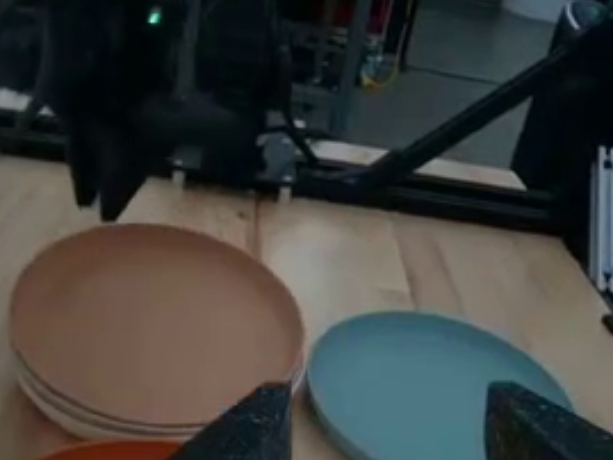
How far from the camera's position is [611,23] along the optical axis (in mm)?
705

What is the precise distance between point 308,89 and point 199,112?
9.745ft

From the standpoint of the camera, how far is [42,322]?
449 mm

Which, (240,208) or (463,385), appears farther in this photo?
(240,208)

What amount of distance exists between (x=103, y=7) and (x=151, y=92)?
50 mm

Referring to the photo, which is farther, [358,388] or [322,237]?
[322,237]

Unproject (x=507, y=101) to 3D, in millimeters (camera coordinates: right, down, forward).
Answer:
(201, -128, 743)

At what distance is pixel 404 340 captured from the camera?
0.558 meters

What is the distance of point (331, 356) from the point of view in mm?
517

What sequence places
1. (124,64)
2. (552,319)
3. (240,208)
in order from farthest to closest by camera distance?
(240,208) > (552,319) > (124,64)

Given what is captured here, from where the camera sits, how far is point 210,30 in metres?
0.670

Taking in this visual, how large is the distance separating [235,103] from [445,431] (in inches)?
15.04

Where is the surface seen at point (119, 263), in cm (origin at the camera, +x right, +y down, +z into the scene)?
(-12.7, 2.3, 50.7)

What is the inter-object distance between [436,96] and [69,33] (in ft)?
11.156

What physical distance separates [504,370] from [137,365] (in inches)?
10.58

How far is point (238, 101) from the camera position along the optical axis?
0.715 meters

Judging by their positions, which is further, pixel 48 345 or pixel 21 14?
pixel 48 345

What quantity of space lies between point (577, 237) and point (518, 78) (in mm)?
179

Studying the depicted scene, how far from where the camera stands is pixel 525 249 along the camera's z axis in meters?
0.752

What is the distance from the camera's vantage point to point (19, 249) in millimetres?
582

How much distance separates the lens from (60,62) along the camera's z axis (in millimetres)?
414

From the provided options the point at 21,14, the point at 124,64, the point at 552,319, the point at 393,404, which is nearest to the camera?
the point at 21,14

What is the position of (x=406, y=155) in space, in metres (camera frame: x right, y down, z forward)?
(0.103, -0.075, 0.763)
